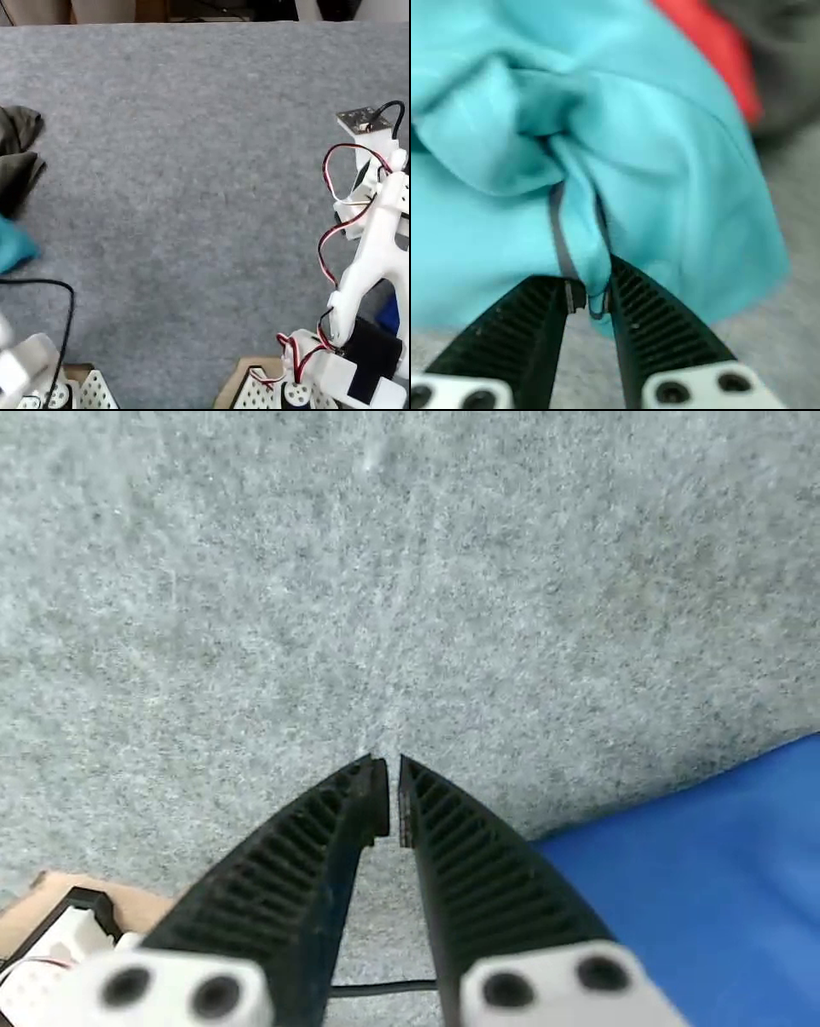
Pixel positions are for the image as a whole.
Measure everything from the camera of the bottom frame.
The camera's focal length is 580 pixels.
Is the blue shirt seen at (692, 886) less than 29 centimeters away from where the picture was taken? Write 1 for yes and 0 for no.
1

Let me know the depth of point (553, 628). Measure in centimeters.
Estimated at 18.9 centimeters.

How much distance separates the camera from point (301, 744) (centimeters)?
It's about 20.7 centimeters away.

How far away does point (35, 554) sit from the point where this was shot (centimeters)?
Estimated at 18.1 centimeters.

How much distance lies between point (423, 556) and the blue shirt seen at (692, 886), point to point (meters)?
I get 0.151 meters.

